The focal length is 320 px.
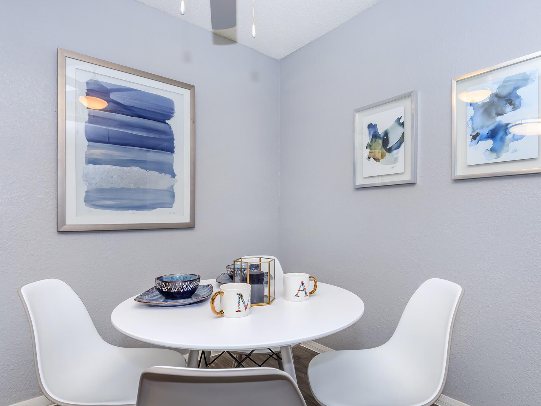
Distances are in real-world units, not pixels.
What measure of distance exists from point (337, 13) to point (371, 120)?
808mm

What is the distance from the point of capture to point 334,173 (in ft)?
8.09

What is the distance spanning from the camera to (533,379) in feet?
4.72

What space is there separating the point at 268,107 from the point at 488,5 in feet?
5.60

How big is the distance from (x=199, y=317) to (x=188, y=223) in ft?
4.45

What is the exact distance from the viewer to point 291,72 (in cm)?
289

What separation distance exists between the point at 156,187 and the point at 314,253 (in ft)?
4.25

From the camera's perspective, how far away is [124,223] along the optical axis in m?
2.13

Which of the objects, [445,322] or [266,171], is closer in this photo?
[445,322]

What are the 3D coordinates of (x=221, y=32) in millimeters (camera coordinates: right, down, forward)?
(-378, -1338, 2638)

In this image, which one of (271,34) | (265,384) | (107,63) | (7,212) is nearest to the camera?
(265,384)

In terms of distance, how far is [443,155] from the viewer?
1816 mm

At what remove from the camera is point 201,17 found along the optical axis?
2405mm

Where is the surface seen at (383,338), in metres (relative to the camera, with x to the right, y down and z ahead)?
(0.74, 0.89, 2.06)

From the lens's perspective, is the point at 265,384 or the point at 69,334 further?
the point at 69,334

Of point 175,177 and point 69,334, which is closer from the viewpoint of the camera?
point 69,334

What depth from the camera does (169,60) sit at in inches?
94.1

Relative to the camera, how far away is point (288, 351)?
1.20 meters

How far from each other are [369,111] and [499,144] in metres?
0.86

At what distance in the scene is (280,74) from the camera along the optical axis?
3.02m

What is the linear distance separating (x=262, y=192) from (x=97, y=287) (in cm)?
144

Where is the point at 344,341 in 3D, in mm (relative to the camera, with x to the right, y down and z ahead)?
(550, 1031, 2353)

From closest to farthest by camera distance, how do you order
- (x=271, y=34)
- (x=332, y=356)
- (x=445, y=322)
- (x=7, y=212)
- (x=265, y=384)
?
(x=265, y=384)
(x=445, y=322)
(x=332, y=356)
(x=7, y=212)
(x=271, y=34)
